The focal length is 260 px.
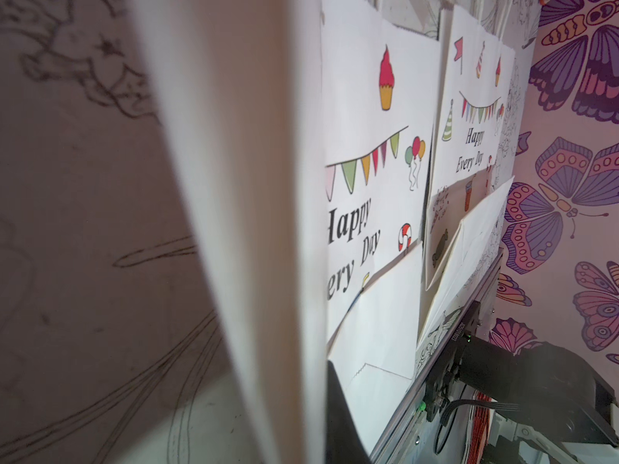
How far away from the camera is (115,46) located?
62 millimetres

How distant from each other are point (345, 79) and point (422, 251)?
5.71 inches

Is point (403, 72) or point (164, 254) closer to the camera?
point (164, 254)

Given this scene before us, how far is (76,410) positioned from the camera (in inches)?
2.88

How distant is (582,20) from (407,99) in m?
0.516

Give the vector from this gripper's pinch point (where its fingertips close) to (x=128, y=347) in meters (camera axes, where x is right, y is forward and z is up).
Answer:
(-0.056, -0.018, 0.017)

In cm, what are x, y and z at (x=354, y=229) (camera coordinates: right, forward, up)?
(2.2, 12.6, 0.1)

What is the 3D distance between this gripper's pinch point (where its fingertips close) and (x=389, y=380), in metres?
0.132

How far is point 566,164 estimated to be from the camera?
447mm

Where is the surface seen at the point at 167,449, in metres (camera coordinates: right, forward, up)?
(-0.041, 0.079, -0.060)

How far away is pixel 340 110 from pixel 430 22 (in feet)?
0.329

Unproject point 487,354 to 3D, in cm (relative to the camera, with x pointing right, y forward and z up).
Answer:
(23.3, 33.5, -14.9)

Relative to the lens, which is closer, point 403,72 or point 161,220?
point 161,220

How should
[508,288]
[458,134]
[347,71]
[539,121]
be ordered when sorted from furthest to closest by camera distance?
[508,288] → [539,121] → [458,134] → [347,71]

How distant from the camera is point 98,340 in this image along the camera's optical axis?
0.240 feet

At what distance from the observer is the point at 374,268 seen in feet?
0.497

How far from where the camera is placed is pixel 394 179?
0.148 metres

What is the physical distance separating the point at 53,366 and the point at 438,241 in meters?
0.235

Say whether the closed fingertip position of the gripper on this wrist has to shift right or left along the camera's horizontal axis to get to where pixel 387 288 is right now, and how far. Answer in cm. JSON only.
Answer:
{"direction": "right", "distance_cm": 4.6}

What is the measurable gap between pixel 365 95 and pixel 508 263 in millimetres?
614

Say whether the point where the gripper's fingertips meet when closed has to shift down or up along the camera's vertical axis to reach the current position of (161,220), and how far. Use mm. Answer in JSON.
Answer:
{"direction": "up", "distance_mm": 52}

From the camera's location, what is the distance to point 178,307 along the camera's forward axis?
86 mm

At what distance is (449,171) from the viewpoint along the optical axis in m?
0.211

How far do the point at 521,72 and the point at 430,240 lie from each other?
357 mm

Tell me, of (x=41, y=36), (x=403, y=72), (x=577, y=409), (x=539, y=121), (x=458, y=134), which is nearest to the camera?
(x=41, y=36)

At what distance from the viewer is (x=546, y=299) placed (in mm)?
522

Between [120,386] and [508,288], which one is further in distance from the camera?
[508,288]
